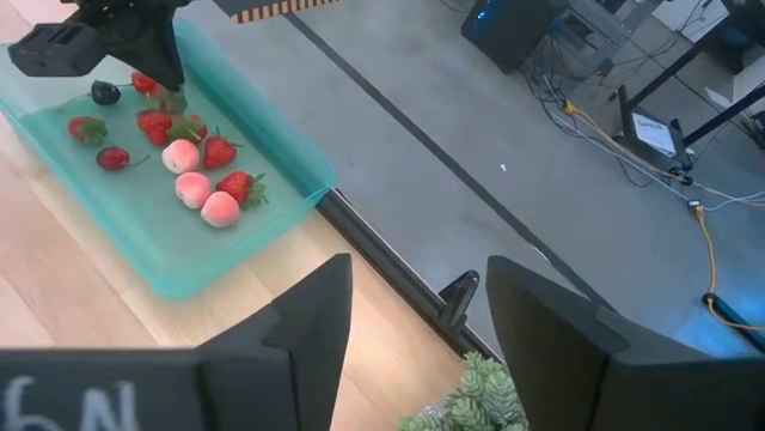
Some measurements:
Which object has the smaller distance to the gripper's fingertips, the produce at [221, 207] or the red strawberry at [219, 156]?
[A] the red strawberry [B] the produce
B
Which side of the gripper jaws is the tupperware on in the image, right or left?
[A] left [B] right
A
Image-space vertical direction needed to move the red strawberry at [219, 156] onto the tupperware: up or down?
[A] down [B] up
A
